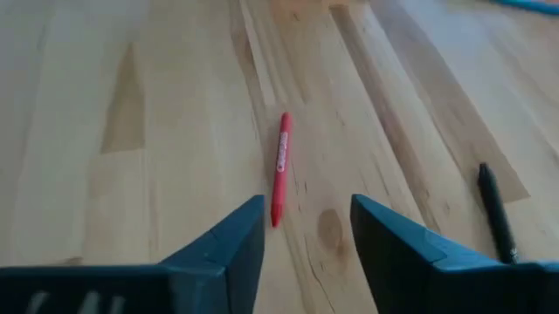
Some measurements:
[INFO] wrist-cam vertical offset from the gripper axis to the black pen located at (496, 212): Down: 4.7 centimeters
[INFO] lateral correction for the red crayon located at (279, 166): Left
[INFO] the black pen located at (496, 212) side-to-side offset relative to the gripper: Right: 13.4 centimeters
[INFO] end effector approach distance the black pen located at (496, 212): 7.1 centimeters
[INFO] gripper advance needed to reach the red crayon located at (279, 166): 8.6 centimeters
